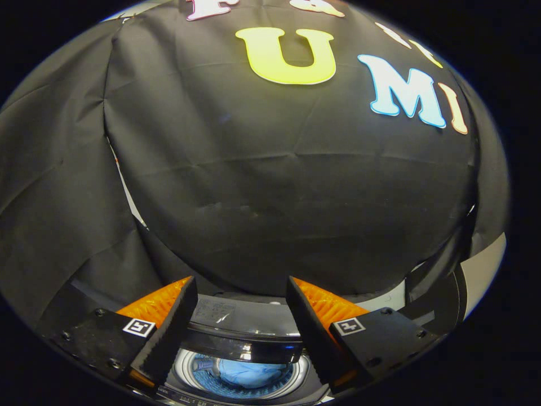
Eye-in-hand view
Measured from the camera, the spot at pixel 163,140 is 47.3cm away.
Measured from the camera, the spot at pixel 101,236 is 40.3cm away.
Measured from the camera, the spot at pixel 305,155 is 57.2cm away.
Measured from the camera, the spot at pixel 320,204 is 65.9cm away.
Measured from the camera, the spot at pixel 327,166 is 59.0cm away.
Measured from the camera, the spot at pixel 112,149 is 41.1cm away.
